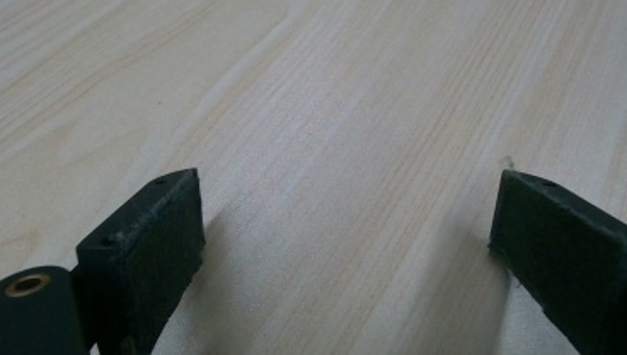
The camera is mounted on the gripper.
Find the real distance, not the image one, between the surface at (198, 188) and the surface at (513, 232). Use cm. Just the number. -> 7.3
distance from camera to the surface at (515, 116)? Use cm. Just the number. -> 12.3
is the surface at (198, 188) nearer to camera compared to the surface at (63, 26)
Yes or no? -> yes
